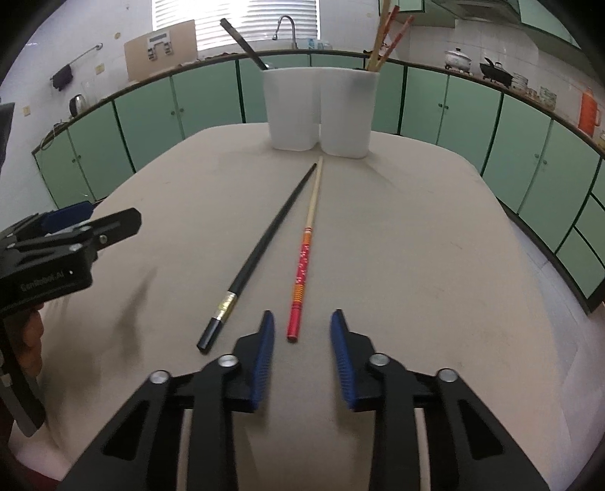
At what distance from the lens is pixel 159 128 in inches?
45.47

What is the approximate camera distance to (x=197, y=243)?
0.174 m

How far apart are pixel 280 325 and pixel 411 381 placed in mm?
78

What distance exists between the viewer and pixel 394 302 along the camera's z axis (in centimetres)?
13.1

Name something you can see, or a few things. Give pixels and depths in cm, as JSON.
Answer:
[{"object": "beige table", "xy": [416, 246], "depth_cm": 16.5}, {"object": "black chopstick", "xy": [261, 247], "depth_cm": 16.5}, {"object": "white two-compartment holder", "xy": [321, 110], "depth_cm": 25.0}]

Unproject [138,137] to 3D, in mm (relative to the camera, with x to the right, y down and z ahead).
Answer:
(-1111, -812, 1122)

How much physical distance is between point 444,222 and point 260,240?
164 millimetres

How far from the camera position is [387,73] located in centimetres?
134.9

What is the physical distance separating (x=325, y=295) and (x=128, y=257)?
6.92 inches

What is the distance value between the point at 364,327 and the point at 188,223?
0.566ft

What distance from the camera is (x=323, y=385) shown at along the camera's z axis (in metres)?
0.100

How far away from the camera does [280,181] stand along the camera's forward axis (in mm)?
238

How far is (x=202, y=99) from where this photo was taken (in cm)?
113.9

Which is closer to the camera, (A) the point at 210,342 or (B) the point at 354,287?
(A) the point at 210,342

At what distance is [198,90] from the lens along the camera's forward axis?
108.6 centimetres

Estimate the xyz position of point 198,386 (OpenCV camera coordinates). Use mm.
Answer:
(-33, 41, 60)

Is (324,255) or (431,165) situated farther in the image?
(431,165)

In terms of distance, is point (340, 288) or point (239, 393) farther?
point (340, 288)
